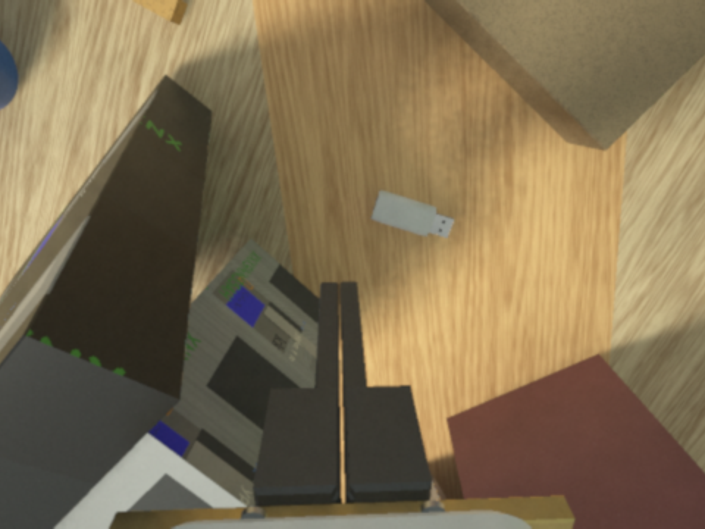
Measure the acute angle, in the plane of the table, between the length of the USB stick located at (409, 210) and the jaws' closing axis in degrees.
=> 18
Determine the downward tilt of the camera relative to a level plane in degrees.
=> 71
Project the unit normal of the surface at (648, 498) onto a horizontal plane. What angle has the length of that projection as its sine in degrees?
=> 90
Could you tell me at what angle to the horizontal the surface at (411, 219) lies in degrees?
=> 2
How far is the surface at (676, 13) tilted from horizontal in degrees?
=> 0
